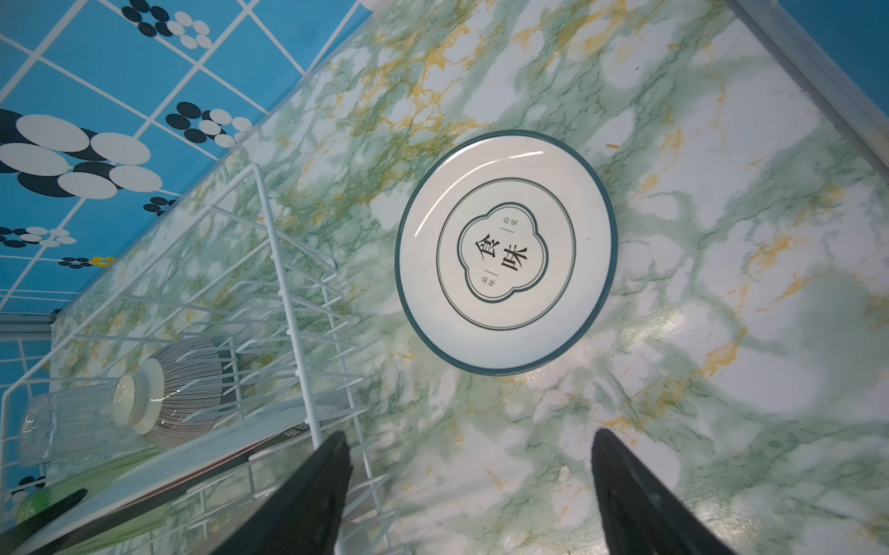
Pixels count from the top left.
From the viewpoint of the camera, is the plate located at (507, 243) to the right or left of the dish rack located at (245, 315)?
right
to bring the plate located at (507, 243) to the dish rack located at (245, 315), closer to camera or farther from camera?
farther
